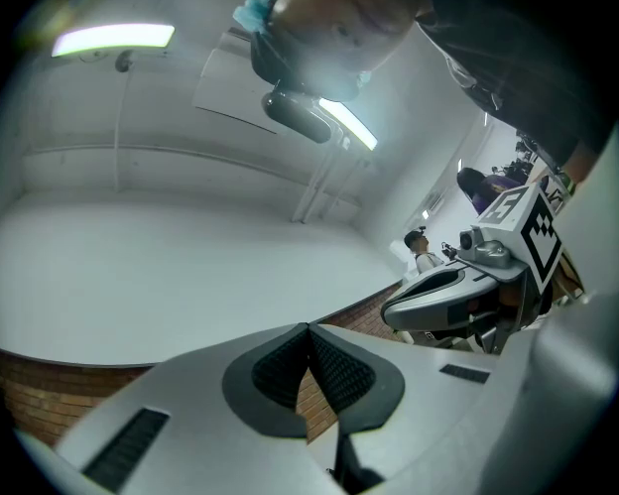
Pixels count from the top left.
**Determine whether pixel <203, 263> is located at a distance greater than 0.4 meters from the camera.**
yep

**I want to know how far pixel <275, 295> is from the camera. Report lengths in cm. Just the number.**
106.0

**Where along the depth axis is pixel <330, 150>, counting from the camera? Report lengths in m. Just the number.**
1.699

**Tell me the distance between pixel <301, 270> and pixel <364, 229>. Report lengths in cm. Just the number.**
245.9

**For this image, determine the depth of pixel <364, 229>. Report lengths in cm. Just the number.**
336.5

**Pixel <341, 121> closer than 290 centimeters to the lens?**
yep

